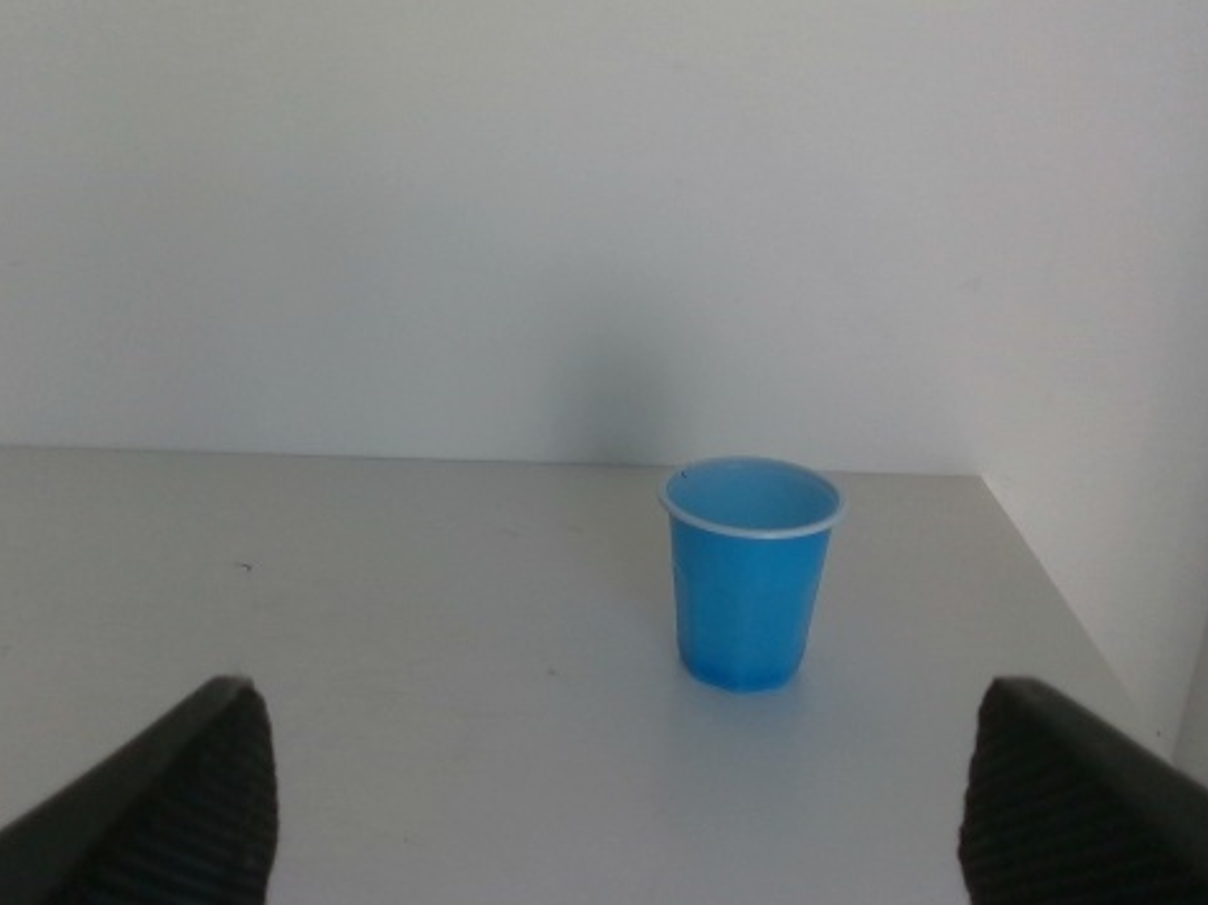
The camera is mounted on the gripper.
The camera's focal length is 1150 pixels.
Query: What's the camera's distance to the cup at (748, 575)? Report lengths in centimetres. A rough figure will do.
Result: 43 cm.
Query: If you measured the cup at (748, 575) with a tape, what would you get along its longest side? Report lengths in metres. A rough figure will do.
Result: 0.10 m.
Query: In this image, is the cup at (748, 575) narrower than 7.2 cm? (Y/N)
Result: Y.
